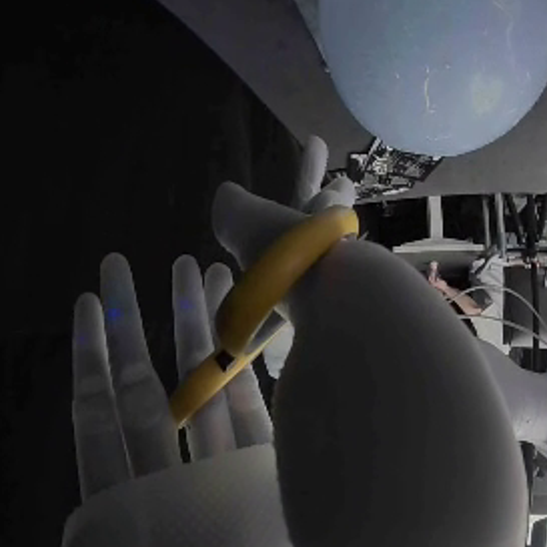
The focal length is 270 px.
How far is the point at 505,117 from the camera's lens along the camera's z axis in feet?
0.426

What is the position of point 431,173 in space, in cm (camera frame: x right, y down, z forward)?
(36.1, -19.6, 54.9)

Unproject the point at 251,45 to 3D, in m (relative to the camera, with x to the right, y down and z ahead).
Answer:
(-0.030, -0.239, 0.310)

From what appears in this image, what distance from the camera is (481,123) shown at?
13.7 centimetres

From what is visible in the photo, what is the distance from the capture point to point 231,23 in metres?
0.277

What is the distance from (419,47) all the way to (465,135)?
6.5 cm

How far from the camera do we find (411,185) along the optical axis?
61.8cm

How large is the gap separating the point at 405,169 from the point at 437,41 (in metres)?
0.499

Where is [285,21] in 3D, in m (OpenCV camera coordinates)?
(0.012, -0.245, 0.278)

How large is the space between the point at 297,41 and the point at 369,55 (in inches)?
8.27

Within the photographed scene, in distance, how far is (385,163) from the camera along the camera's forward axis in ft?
1.787

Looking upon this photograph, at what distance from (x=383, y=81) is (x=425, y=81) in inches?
1.05

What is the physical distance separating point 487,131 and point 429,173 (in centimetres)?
47.4

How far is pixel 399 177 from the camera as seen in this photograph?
0.589 metres

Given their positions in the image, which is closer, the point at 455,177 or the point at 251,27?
the point at 251,27

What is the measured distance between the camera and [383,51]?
13.5cm

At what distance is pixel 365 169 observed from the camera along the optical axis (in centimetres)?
58.1

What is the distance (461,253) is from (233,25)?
1682 millimetres

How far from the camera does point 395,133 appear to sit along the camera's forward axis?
0.178 meters
